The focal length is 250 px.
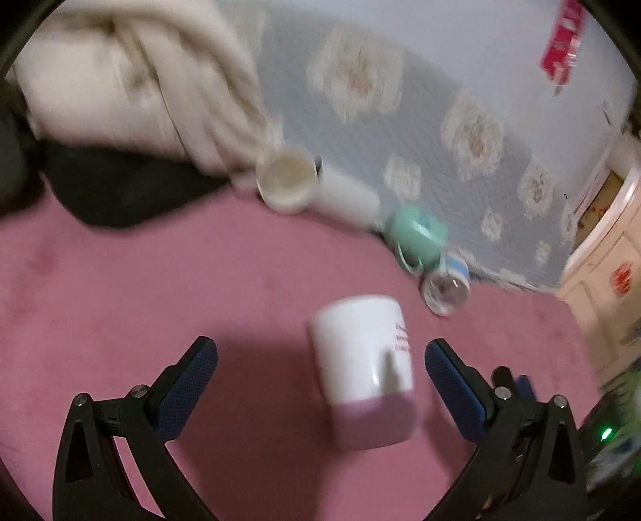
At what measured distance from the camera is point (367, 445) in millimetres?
131

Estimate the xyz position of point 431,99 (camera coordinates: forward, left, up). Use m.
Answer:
(0.376, -0.227, 0.341)

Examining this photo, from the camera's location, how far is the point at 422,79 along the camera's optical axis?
1.159 ft

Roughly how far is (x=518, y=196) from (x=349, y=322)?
2.121 ft

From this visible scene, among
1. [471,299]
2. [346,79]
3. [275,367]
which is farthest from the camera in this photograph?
[471,299]

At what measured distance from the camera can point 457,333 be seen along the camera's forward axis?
34.8cm

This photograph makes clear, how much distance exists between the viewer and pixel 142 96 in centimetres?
14.8

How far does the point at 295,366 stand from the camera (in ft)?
0.631

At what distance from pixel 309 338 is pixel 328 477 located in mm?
127

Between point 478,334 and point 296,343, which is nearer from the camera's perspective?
point 296,343

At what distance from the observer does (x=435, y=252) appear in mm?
361

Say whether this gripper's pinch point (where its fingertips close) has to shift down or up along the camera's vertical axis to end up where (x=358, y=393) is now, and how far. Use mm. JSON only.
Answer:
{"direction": "down", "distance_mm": 47}

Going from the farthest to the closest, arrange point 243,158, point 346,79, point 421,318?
point 346,79, point 421,318, point 243,158

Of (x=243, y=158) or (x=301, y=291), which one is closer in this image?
(x=301, y=291)

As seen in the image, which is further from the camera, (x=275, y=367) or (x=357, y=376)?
(x=275, y=367)

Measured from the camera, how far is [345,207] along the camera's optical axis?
0.344 metres

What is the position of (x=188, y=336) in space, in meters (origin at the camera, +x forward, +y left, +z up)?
(0.167, 0.101, -0.052)

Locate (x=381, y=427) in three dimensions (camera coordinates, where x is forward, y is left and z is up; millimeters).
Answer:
(134, -41, -105)

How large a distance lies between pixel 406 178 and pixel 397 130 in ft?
0.338

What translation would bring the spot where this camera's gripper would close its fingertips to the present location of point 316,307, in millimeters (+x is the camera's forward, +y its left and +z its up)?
(116, 2, -5)

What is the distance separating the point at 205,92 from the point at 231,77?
0.046m

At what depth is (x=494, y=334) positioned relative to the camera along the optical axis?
0.364 metres

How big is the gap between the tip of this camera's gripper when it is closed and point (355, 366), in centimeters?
4.5

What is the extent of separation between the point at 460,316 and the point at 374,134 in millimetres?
372

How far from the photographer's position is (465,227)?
50.5 centimetres

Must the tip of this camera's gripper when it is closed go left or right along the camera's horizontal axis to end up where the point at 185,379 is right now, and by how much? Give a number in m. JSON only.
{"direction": "left", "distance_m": 0.051}

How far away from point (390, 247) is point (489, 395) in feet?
1.191
